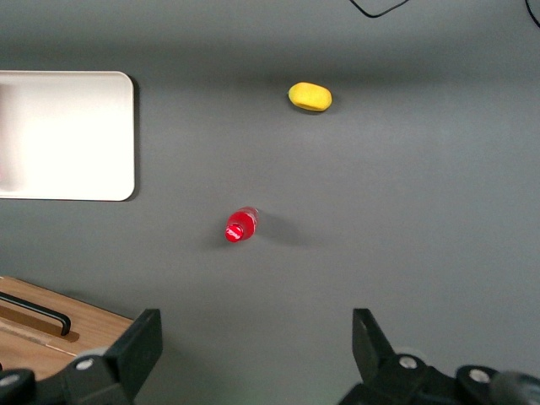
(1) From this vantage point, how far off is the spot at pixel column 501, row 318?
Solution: Depth: 68.4 cm.
